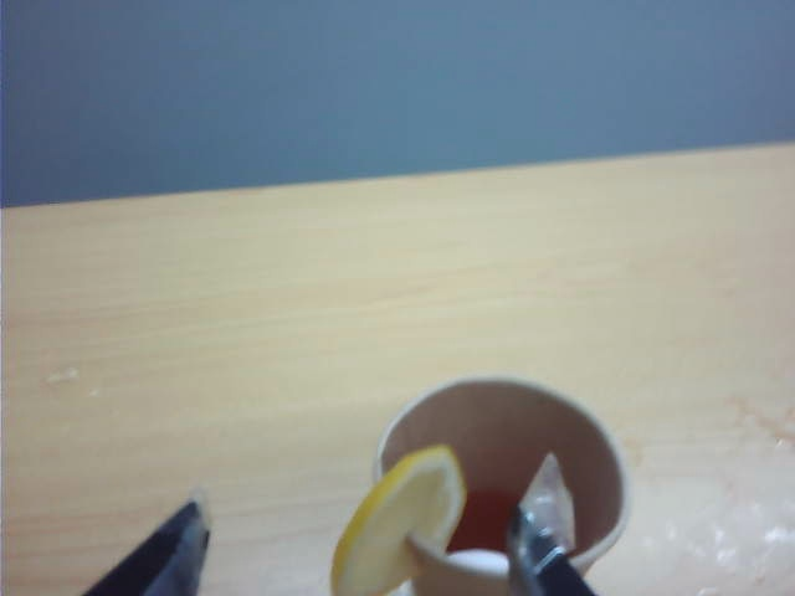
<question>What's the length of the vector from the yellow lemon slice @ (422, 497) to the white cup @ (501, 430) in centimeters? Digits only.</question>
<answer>6.3</answer>
